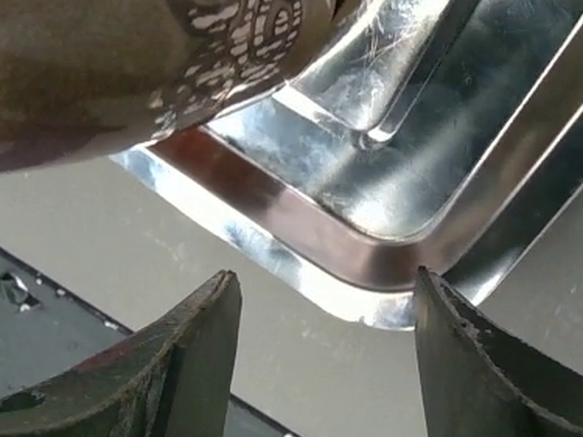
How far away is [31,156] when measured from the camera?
0.295 ft

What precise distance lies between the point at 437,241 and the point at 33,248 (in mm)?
152

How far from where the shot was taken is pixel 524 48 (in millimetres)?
126

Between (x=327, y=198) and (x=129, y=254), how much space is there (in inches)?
3.13

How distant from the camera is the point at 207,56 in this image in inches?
4.03

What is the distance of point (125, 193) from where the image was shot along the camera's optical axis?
0.647 feet

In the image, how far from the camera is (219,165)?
17.1 centimetres

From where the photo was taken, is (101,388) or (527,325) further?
(527,325)

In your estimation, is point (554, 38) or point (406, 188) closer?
point (554, 38)

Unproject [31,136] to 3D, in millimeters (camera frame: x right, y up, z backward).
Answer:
(-35, 11, -86)

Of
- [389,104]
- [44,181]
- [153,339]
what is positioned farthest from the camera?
[44,181]

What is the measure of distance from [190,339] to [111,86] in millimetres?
41

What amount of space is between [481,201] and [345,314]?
0.05 m

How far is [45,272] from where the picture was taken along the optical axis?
23.3cm

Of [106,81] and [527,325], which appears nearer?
[106,81]

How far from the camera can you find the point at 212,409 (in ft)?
0.38

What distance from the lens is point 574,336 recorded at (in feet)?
0.49

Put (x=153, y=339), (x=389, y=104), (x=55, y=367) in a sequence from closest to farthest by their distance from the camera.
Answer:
(x=153, y=339) < (x=389, y=104) < (x=55, y=367)

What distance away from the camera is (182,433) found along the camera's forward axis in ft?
0.31

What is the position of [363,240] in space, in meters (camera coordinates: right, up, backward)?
(0.019, -0.006, -0.163)

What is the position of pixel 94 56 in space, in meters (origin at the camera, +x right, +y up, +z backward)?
(-0.027, 0.022, -0.085)

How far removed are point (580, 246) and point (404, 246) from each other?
43 mm
